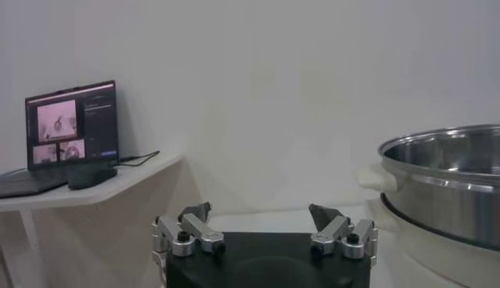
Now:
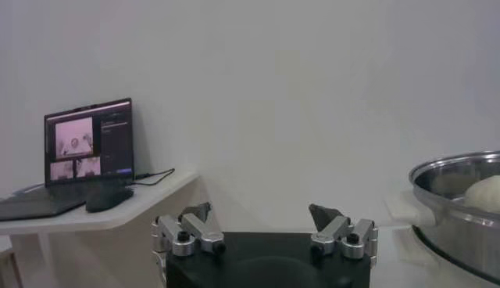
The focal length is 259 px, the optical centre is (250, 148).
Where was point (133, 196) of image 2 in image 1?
[116, 175]
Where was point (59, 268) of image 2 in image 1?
[45, 252]
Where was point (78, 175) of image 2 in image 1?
[62, 158]
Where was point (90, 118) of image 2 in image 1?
[73, 101]
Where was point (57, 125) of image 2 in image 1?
[39, 108]
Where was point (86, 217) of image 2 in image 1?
[68, 194]
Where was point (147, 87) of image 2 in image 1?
[131, 69]
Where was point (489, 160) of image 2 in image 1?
[452, 135]
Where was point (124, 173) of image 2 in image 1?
[109, 155]
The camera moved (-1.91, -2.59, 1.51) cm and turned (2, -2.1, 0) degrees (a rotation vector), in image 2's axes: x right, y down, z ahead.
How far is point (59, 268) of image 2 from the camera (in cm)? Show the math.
In image 1: (45, 252)
Lens distortion: small
With the camera's turn undone = (45, 252) rotated by (-2, 2.1, 0) degrees = (57, 260)
Shift in y = 260 − 268 = -8 px, too small to triangulate
Depth ≈ 95.3 cm
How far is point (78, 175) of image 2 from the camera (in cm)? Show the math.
In image 1: (62, 158)
Lens distortion: small
With the camera's turn undone = (62, 158) rotated by (-2, 2.1, 0) degrees = (76, 167)
Shift in y = 167 − 175 = -8 px, too small to triangulate
Depth ≈ 82.6 cm
